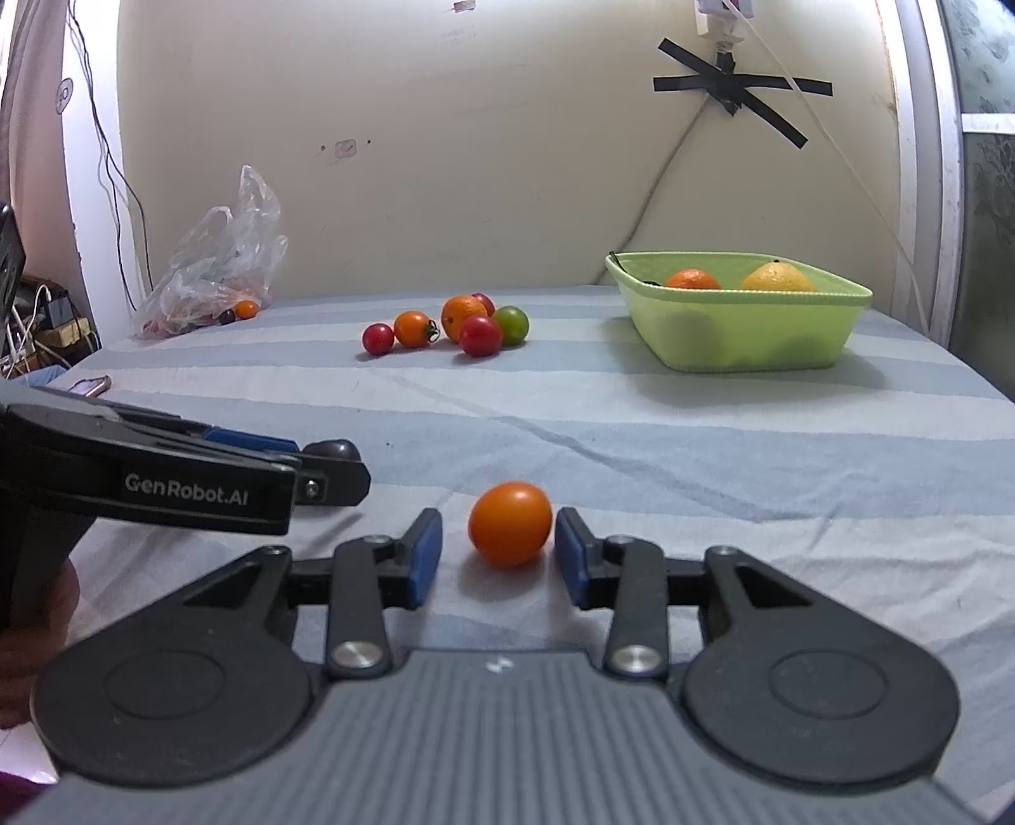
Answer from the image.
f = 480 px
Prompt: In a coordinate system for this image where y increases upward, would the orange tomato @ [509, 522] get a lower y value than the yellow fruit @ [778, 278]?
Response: yes

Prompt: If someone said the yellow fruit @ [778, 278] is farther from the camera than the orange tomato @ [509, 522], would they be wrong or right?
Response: right

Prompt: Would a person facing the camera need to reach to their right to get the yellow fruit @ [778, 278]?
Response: no

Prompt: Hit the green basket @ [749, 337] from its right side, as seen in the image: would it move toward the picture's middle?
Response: yes

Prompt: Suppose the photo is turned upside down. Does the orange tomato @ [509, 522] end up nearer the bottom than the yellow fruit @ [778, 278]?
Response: no

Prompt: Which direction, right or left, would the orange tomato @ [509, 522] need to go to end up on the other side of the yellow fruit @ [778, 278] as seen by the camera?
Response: right

